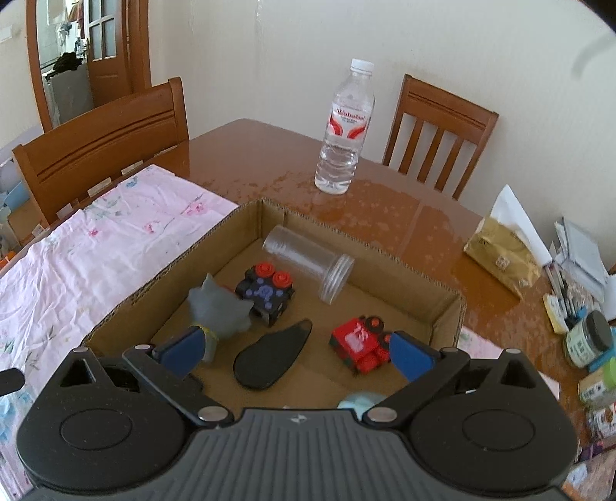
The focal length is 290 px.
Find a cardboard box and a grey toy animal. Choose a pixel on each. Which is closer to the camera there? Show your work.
Cardboard box: at (384, 288), depth ≈ 29.7 cm
Grey toy animal: at (216, 310), depth ≈ 22.8 cm
Depths: 22.8 < 29.7
Closer to the camera: grey toy animal
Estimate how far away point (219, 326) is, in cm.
22.4
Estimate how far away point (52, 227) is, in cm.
33.6
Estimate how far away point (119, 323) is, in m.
0.198
